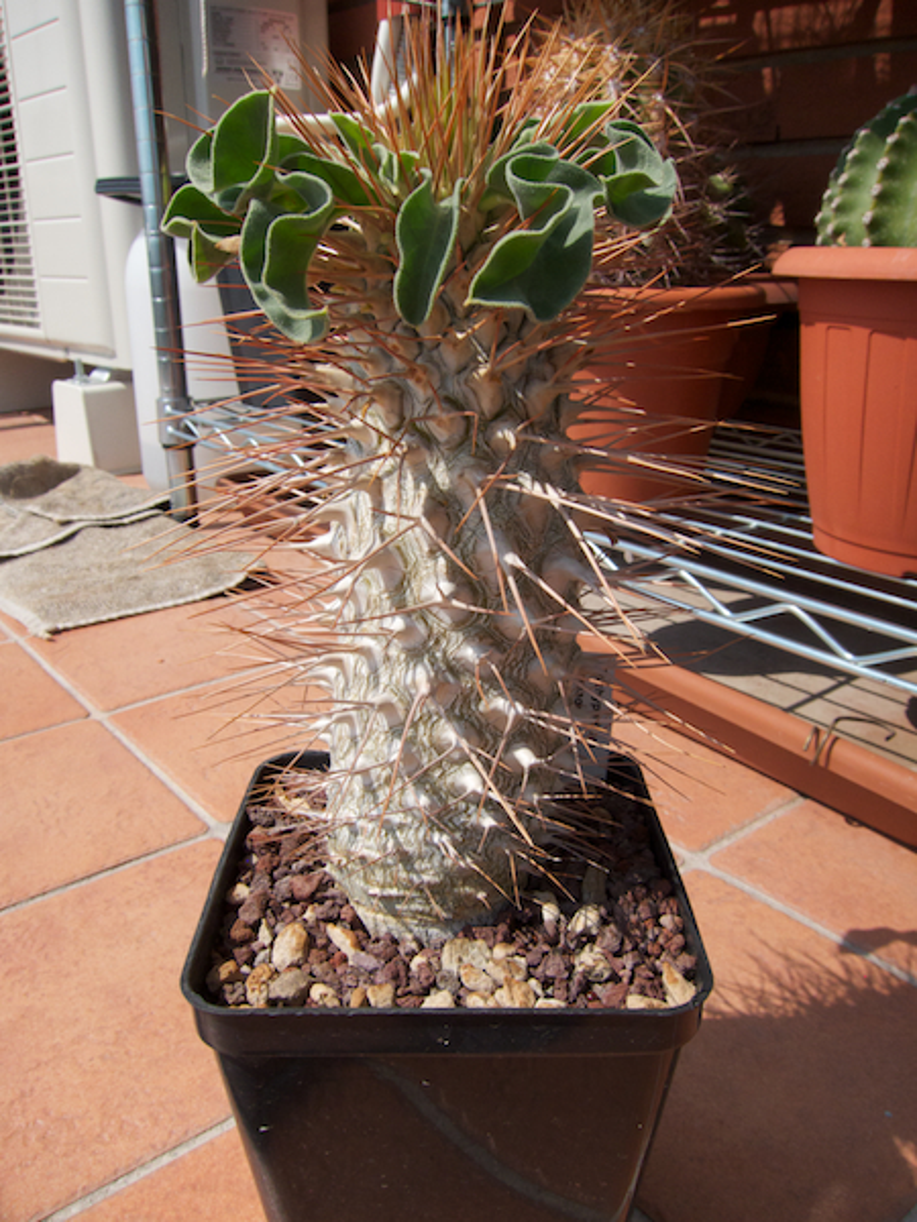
<question>What distance is the spot at pixel (384, 622) from the camera at? (Unit: centimeters) Reply in plain English.</question>
<answer>Relative to the camera, the spot at pixel (384, 622) sits at a depth of 29.3 centimeters.</answer>
<question>Need depth of the small green plant seen at (435, 453) from the camera. (Unit: centimeters) Reply in plain English.</question>
<answer>From the lens, the small green plant seen at (435, 453) is about 28.1 centimeters away.</answer>
<question>What distance separates the thick spiny stem seen at (453, 630) from the camera? (Unit: centimeters) Reply in plain English.</question>
<answer>The thick spiny stem seen at (453, 630) appears at a camera distance of 29.1 centimeters.</answer>
<question>depth from camera for the pot rim seen at (430, 1021)
(Unit: centimeters) Reply in plain English.</question>
<answer>The depth of the pot rim seen at (430, 1021) is 27.2 centimeters.</answer>
<question>Checking: how far is the thick spiny stem seen at (453, 630) from the small green plant seen at (435, 453)? (Unit: centimeters) Reply in plain English.</question>
<answer>The real-world distance between the thick spiny stem seen at (453, 630) and the small green plant seen at (435, 453) is approximately 4.0 centimeters.</answer>
<question>What's the distance from my viewpoint to the spot at pixel (125, 1029)? (Unit: centimeters) Reply in plain English.</question>
<answer>The camera depth at the spot at pixel (125, 1029) is 40.6 centimeters.</answer>
